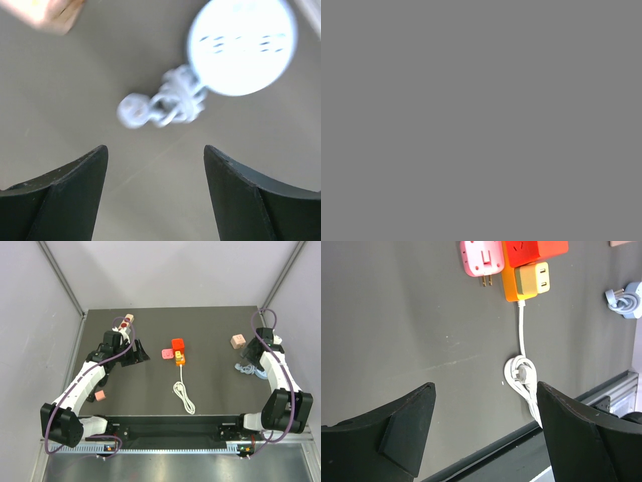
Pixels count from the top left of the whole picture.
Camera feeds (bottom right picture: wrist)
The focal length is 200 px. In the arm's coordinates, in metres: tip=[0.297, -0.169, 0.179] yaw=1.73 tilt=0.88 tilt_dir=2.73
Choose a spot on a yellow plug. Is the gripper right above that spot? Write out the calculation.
Yellow plug: at (532, 278)
Going straight down, the gripper lands at: (425, 359)
Error right in the picture ~ 0.136 m
Error up in the picture ~ 0.114 m
Picture right, in the arm's axes = (cos(yaw), sin(yaw)) = (cos(1.73), sin(1.73)) = (-0.159, 0.987)
Picture up, in the arm's axes = (-sin(yaw), cos(yaw)) = (-0.987, -0.159)
Move = error right * picture right + error up * picture up = 0.136 * (-0.159, 0.987) + 0.114 * (-0.987, -0.159) = (-0.134, 0.116) m
New position = tip + move = (0.297, -0.169) + (-0.134, 0.116) = (0.163, -0.053) m
Distance to move = sqrt((-0.134)**2 + 0.116**2) = 0.177 m
Lined up (within 0.02 m)? 0.177 >= 0.02, so no
